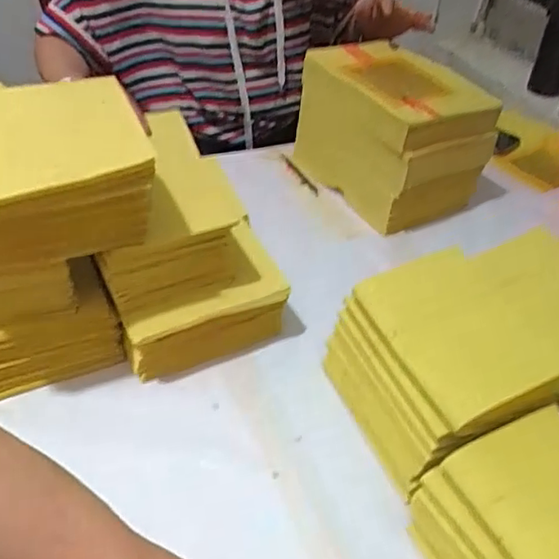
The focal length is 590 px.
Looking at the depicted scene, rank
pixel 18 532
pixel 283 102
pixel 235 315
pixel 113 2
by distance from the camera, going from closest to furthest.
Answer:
pixel 18 532, pixel 235 315, pixel 113 2, pixel 283 102

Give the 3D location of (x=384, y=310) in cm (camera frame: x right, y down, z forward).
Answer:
(9.2, 2.8, 51.5)

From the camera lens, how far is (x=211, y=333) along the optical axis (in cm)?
58.4

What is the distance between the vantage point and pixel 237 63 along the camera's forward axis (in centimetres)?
103.2

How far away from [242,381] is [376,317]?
15.8 cm

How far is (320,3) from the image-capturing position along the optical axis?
1060 mm

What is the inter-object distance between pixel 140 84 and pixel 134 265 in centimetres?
62.2

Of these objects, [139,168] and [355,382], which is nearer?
[139,168]

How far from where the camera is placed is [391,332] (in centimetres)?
50.6

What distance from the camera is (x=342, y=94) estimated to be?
81.4 cm

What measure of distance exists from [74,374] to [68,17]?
673 millimetres

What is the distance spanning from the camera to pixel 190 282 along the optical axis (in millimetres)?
569

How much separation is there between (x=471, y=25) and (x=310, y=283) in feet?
3.00

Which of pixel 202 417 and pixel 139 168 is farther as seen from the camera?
pixel 202 417

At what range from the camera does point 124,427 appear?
0.53 metres

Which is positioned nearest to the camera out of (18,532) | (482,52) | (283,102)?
(18,532)

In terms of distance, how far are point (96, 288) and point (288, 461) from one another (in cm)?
23.4

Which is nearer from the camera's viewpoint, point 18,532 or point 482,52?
point 18,532

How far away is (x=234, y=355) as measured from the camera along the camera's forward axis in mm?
614

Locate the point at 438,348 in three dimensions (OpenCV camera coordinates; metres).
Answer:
(0.138, 0.060, 0.513)

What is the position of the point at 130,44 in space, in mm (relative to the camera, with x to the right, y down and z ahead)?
(-252, -397, 995)

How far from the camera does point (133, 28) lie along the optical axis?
98.1 centimetres

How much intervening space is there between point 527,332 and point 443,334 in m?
0.09
